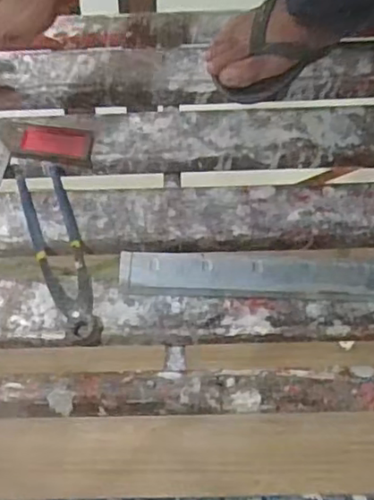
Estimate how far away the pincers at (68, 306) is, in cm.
63.6
